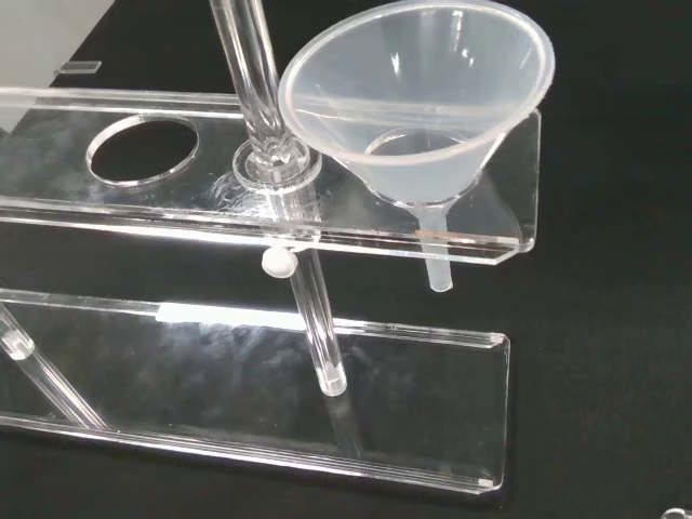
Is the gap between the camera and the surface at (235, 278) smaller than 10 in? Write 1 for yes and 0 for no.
0
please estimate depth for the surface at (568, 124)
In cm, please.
52.4 cm.
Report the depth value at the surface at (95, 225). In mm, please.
245 mm.
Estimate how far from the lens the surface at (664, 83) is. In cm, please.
54.3 cm.
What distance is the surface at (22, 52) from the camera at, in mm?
1300 mm.
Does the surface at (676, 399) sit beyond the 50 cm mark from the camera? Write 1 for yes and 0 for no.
0
